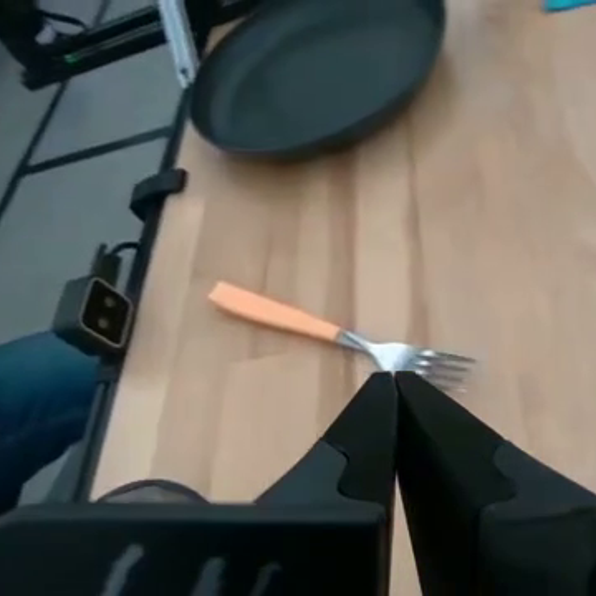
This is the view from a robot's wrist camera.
From the hand's current position, the fork at (336, 336) is to the left.
